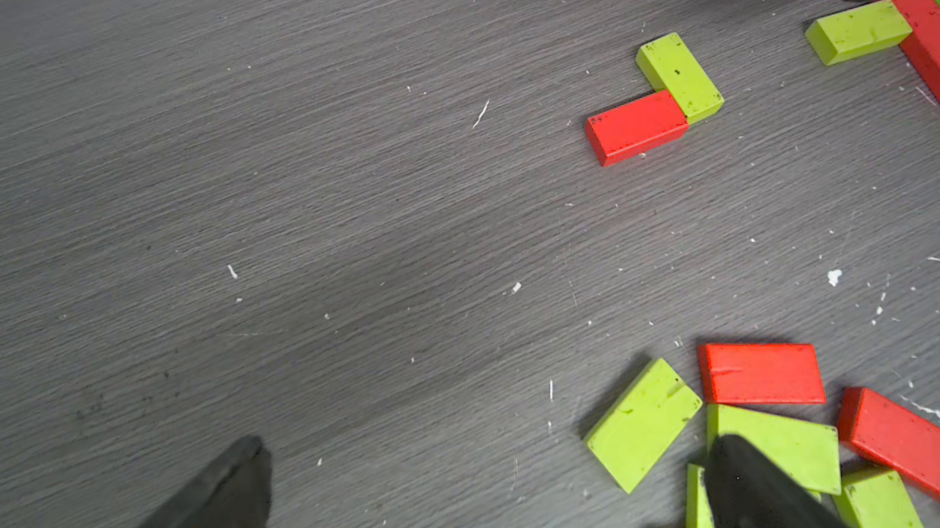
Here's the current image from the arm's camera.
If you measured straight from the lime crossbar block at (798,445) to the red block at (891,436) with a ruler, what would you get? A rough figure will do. 5 cm
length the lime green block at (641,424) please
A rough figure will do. 6 cm
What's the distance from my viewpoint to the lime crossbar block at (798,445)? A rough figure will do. 23 cm
